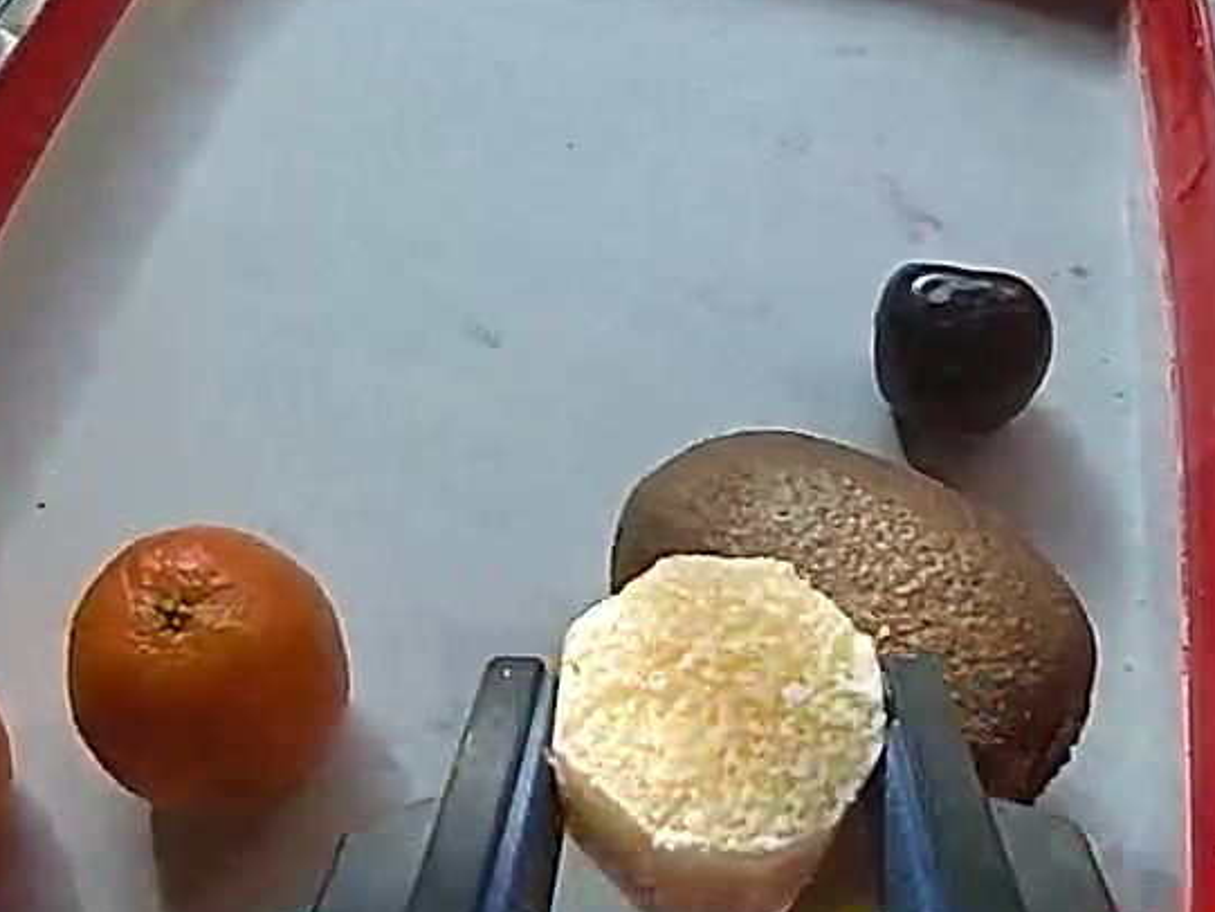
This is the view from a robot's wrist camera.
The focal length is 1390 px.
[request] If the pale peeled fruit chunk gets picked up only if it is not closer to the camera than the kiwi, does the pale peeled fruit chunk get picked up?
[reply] no
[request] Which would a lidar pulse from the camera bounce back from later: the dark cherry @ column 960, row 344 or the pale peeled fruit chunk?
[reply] the dark cherry
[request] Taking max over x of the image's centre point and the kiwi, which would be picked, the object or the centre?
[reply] the object
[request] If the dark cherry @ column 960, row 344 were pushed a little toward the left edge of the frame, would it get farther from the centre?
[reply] no
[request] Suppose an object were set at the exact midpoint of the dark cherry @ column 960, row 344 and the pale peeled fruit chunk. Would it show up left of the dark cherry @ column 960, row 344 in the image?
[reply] yes
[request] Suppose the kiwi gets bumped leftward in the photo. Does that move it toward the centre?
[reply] yes
